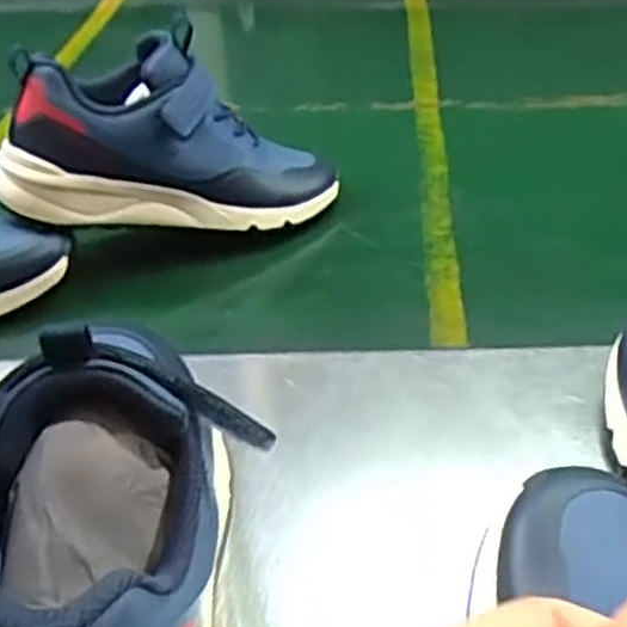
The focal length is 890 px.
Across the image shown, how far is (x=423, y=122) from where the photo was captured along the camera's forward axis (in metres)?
0.712

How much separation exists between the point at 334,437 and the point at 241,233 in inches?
8.16

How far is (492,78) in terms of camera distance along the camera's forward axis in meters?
1.226

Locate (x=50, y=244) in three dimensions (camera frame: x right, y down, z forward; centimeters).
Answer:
(-15.2, -4.0, 53.1)

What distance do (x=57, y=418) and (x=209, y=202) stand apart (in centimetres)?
30.9

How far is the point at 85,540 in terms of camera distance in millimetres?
266

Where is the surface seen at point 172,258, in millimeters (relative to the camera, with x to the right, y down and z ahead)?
(-85, -33, 549)

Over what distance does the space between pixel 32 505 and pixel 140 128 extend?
11.78 inches

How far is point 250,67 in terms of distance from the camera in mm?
1225

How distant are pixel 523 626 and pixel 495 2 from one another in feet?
3.530

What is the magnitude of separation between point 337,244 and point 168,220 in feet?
0.344

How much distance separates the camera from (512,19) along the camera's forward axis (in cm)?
114.1

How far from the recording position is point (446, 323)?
0.501 meters

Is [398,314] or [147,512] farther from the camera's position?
[398,314]

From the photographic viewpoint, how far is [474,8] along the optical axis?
3.701ft

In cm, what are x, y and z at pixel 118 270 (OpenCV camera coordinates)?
(-11.5, -2.6, 54.0)

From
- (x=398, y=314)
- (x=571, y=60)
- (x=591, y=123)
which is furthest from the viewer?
(x=571, y=60)

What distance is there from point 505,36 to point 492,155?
18.45 inches

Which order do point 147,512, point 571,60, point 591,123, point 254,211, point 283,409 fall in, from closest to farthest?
point 147,512 < point 283,409 < point 254,211 < point 591,123 < point 571,60

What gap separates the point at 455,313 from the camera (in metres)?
0.507

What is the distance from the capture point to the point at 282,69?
1.223 meters

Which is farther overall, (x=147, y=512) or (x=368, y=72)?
(x=368, y=72)

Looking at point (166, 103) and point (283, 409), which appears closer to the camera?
point (283, 409)
